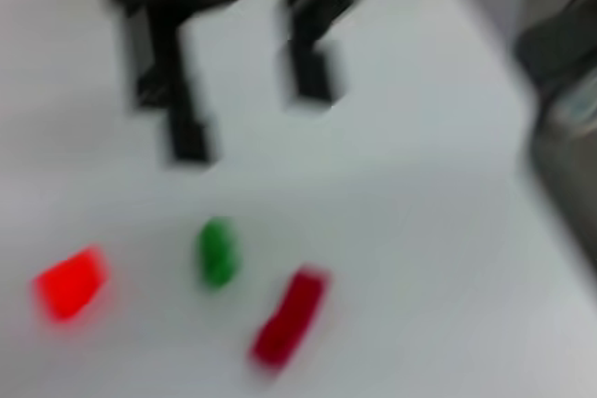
The true width of the small red block located at column 70, row 285 is 23 mm.
Physically, the small red block located at column 70, row 285 is about 35 mm in length.
The range from the camera to the small red block located at column 70, row 285 is 391 mm.
